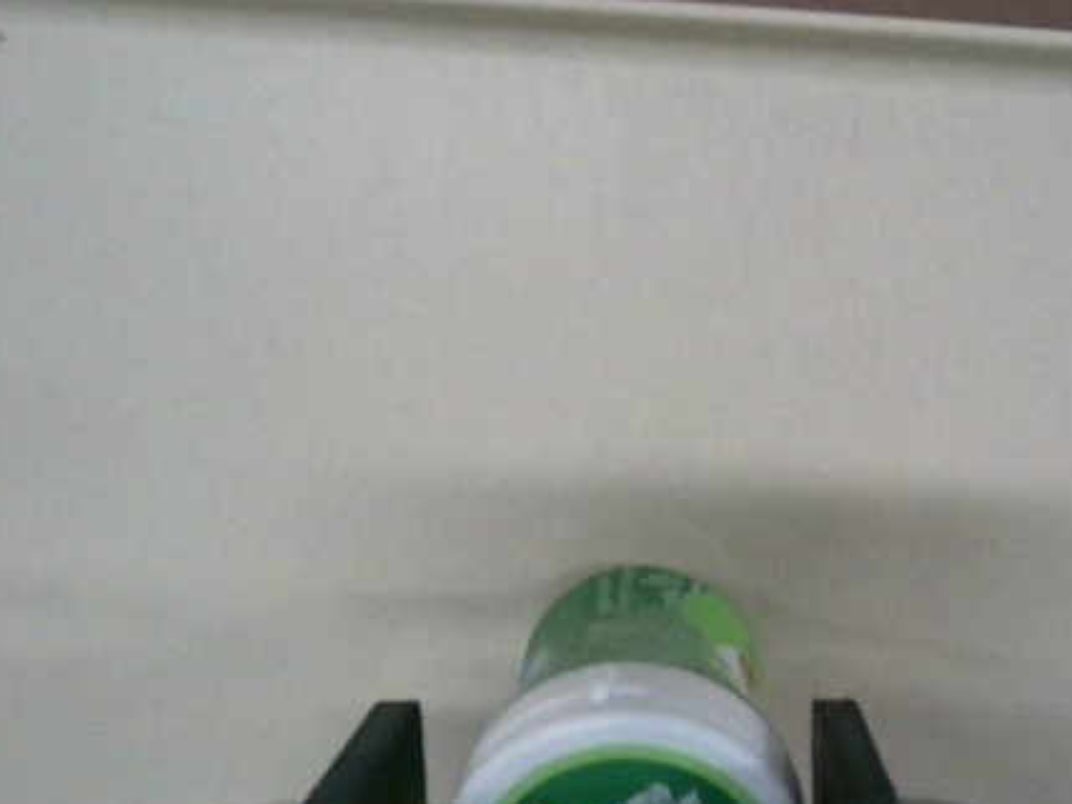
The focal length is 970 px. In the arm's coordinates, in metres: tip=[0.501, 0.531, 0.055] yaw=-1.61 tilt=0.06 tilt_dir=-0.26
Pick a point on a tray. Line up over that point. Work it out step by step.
Tray: at (321, 316)
Going straight down, the gripper lands at: (620, 731)
Offset right in the image ≈ -0.067 m
Offset up in the image ≈ 0.068 m
Image right, in the arm's axes = (cos(yaw), sin(yaw)) = (cos(-1.61), sin(-1.61)) = (-0.039, -0.999)
Image up, in the arm's axes = (-sin(yaw), cos(yaw)) = (0.999, -0.039)
Move = offset right × image right + offset up × image up = -0.067 × (-0.039, -0.999) + 0.068 × (0.999, -0.039) = (0.071, 0.064) m
Goal = tip + move = (0.501, 0.531) + (0.071, 0.064) = (0.572, 0.595) m
Distance to move = √(0.071² + 0.064²) = 0.096 m
Lined up already (within 0.02 m)? 0.096 ≥ 0.02, so no
